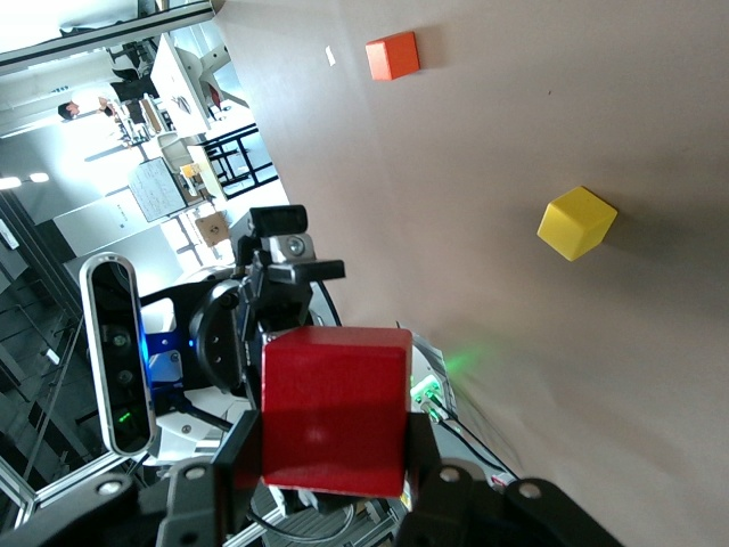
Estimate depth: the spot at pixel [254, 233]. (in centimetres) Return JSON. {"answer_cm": 22.2}
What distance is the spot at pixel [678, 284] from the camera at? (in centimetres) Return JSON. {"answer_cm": 42.7}
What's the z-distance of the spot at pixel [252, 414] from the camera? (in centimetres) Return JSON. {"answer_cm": 15.0}
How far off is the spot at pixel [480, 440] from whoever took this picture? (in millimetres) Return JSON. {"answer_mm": 1046}
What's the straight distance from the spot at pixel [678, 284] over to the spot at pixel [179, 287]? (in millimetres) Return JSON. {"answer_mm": 448}
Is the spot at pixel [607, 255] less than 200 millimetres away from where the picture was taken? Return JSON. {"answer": false}
